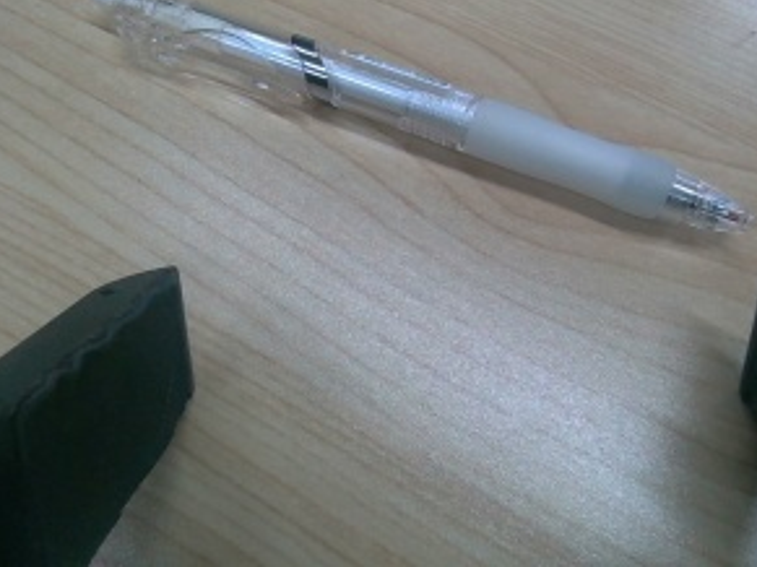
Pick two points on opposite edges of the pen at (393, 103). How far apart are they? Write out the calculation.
Actual size ~ 14.2 cm
Edge pixels: (113, 15), (751, 217)
Apparent size = sqrt((751 - 113)**2 + (217 - 15)**2) = 669 px
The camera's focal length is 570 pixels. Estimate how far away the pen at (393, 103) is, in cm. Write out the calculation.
Depth = focal length * actual size / apparent size = 570 * 14.2 / 669 = 12.1 cm
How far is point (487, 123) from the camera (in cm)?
11.1
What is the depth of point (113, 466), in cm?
6.6
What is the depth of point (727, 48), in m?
0.13
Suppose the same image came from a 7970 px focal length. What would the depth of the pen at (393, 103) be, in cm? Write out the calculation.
Depth = focal length * actual size / apparent size = 7970 * 14.2 / 669 = 169.2 cm
